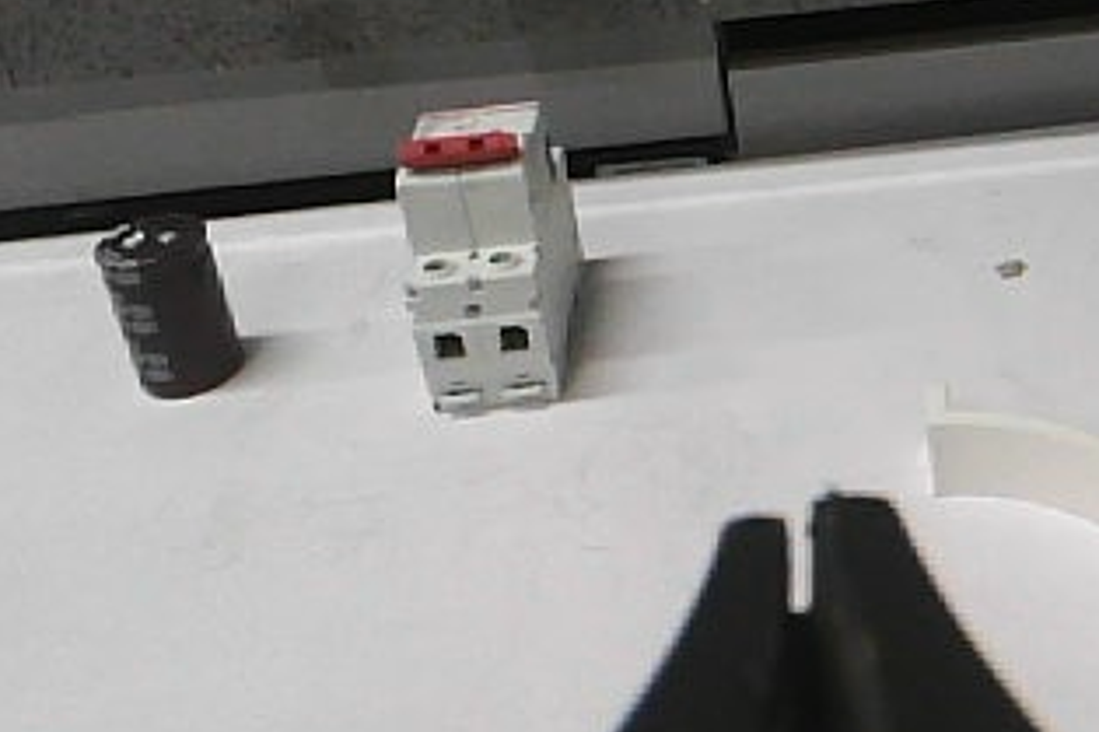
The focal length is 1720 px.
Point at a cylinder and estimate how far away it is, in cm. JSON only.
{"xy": [162, 281], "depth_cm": 48.6}
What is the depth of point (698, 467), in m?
0.445
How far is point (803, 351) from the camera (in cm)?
48.8
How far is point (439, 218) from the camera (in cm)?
46.7
